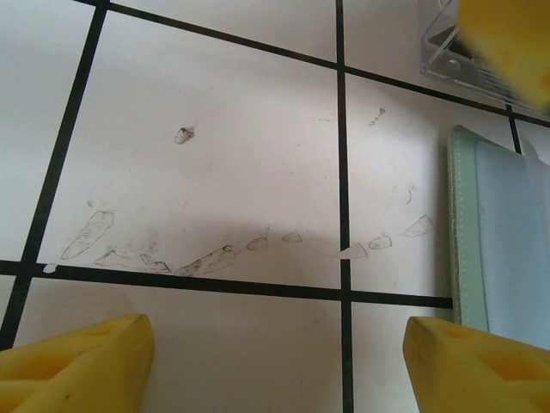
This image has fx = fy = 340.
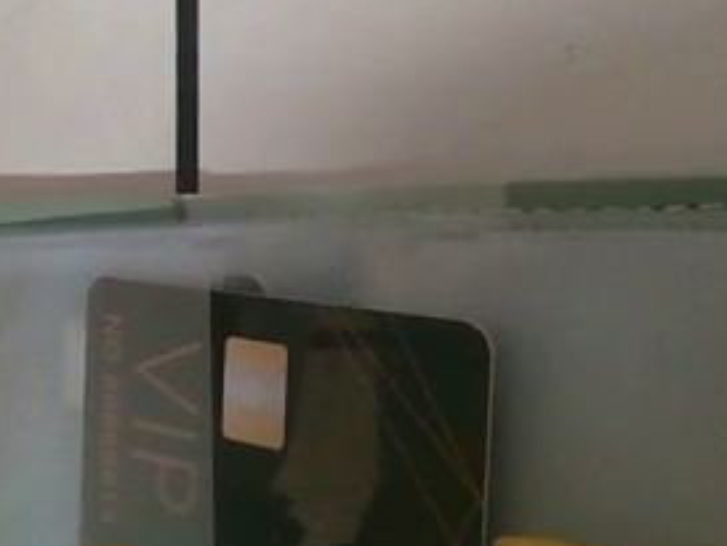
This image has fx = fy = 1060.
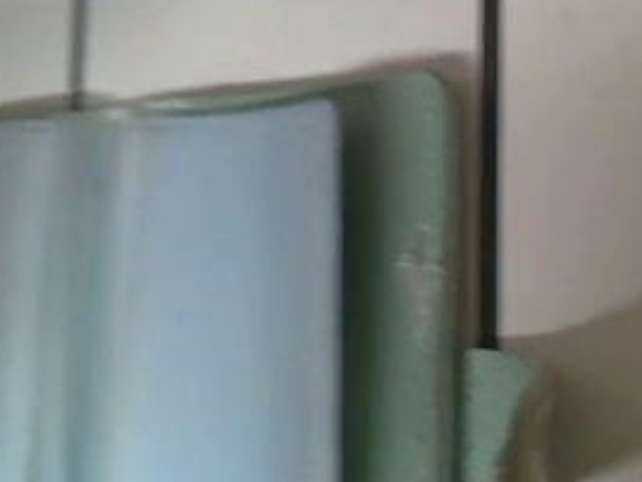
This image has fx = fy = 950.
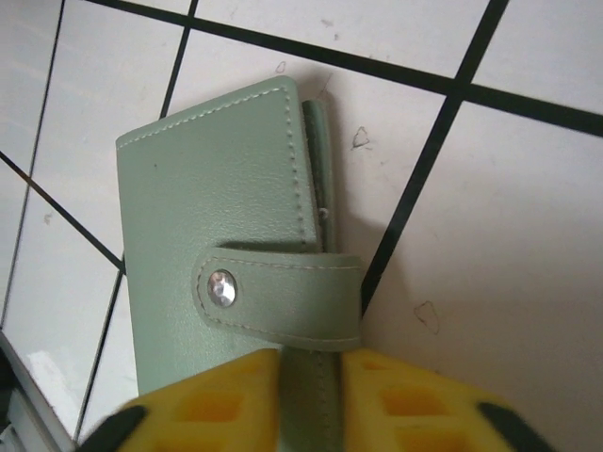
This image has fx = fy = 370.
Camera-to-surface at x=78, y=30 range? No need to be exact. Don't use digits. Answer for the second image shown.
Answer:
One hundred forty-two millimetres
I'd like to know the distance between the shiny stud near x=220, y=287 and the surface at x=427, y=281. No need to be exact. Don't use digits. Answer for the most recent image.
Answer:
Fifty millimetres
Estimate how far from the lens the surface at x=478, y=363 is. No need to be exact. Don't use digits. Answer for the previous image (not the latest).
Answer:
One hundred thirty-nine millimetres
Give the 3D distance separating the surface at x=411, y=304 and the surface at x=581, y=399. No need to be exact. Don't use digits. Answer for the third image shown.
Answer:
Thirty-one millimetres
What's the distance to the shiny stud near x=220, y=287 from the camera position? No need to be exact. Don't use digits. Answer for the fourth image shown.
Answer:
Ninety-three millimetres
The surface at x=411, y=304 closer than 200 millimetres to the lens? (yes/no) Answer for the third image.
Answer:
Yes
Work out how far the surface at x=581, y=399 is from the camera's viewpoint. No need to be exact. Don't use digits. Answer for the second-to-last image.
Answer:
One hundred twenty-nine millimetres
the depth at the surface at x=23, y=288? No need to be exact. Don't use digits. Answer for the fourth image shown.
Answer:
Two hundred fourteen millimetres
